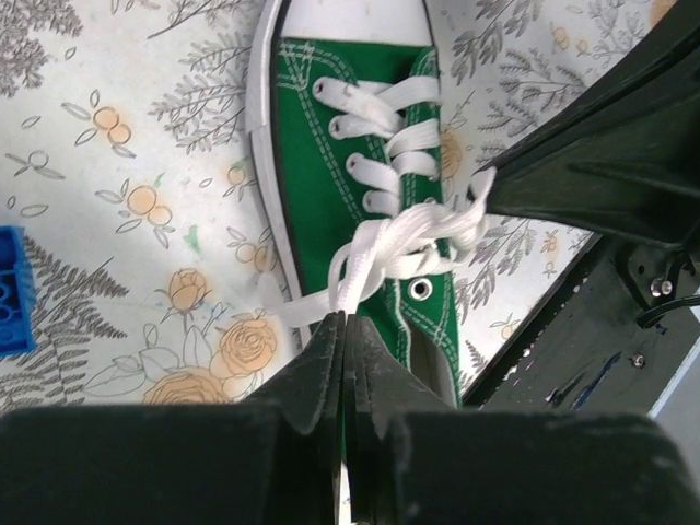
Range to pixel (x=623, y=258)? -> 316 millimetres.
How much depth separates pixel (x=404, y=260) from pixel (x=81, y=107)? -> 27 millimetres.
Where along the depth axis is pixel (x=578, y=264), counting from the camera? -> 311 millimetres.
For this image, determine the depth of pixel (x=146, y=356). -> 212 millimetres.
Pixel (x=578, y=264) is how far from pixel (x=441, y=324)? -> 165 millimetres.
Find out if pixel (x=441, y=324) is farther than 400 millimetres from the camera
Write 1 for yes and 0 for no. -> 0
